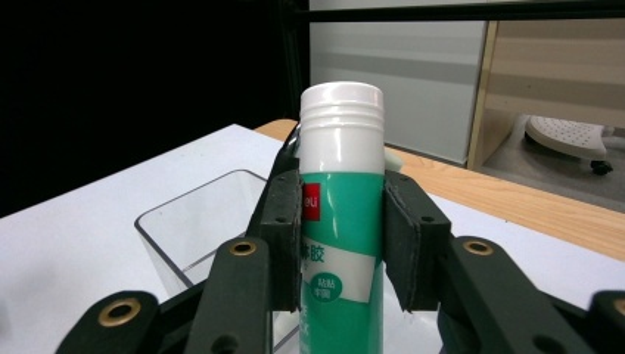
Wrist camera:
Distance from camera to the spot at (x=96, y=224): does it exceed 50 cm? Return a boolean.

false

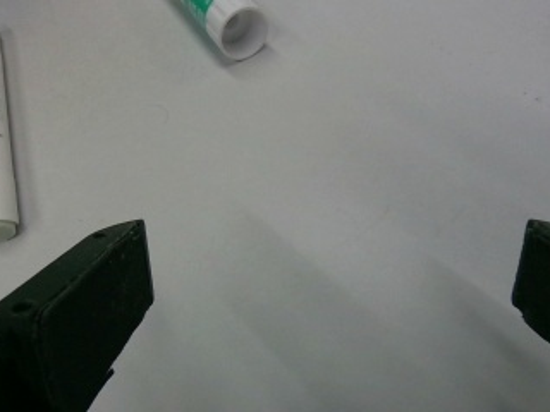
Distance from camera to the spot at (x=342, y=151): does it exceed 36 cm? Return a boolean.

false

